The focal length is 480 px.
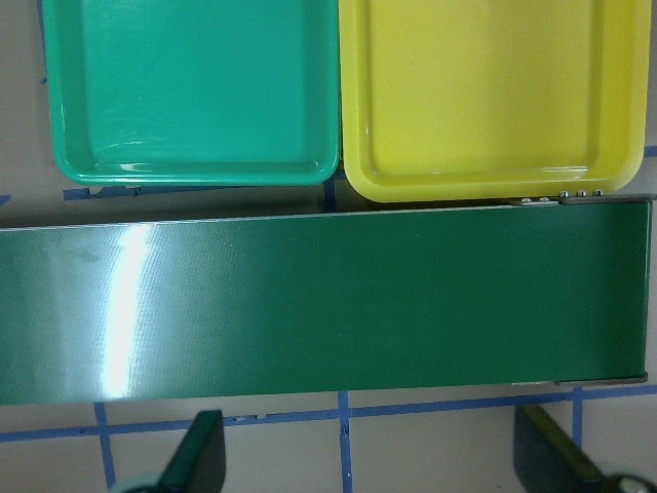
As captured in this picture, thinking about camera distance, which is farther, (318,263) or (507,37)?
(507,37)

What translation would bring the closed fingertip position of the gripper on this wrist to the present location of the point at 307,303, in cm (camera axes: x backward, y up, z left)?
(-23.5, 1.1, 3.1)

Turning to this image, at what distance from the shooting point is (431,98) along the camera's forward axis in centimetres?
43.6

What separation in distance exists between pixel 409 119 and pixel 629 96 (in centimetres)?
19.1

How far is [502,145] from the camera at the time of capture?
0.443 metres

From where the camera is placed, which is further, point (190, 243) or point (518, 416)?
point (190, 243)

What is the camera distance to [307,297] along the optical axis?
0.394m

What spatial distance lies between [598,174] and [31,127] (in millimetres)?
522

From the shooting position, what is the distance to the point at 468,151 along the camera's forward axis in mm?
443

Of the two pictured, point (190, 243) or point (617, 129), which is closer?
point (190, 243)

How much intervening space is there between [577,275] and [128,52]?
43.3cm

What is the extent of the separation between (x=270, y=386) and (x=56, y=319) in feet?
0.610

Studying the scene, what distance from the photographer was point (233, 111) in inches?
17.18

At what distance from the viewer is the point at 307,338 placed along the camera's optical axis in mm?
399

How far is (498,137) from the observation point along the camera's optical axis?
441 mm

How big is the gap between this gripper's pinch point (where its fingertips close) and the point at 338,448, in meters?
0.360

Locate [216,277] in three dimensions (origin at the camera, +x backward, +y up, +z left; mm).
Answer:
(-392, -26, 94)

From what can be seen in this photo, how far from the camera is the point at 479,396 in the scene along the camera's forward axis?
1.574 feet

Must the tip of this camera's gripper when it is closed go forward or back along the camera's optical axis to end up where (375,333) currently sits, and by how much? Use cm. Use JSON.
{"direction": "forward", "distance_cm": 23.8}

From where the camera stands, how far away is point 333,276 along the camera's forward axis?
391 mm

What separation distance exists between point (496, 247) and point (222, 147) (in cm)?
25.7

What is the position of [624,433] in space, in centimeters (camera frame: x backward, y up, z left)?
(-48.8, -19.3, -30.2)

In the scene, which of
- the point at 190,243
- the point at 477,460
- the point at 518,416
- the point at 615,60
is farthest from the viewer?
the point at 477,460

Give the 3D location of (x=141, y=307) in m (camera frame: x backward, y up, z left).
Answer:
(-0.395, -0.051, 0.157)

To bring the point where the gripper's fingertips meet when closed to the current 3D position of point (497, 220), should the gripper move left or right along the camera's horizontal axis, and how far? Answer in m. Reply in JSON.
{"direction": "right", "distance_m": 0.122}

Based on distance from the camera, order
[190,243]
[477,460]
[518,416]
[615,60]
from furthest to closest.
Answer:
[477,460], [615,60], [190,243], [518,416]

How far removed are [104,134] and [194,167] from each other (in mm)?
90
